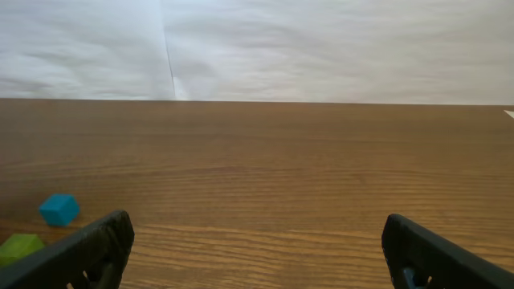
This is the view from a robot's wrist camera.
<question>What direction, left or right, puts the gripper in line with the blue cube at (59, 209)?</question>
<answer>left</answer>
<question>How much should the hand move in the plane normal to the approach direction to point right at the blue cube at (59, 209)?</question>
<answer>0.237 m to the left, 0.139 m down</answer>
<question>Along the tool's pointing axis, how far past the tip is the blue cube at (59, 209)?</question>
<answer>0.160 m</answer>
